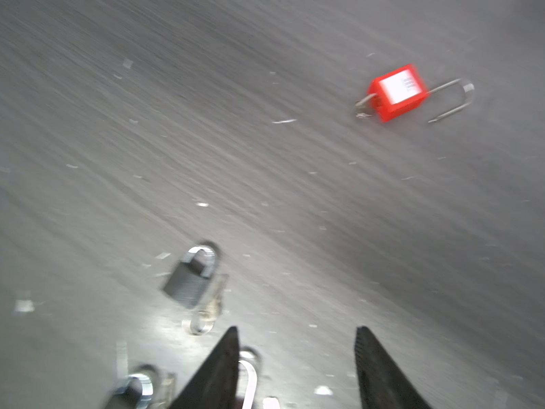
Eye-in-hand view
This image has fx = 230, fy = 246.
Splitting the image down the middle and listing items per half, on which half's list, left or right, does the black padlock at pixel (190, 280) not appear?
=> right
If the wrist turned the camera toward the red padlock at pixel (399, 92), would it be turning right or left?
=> right
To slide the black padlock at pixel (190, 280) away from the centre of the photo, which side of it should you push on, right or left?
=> right
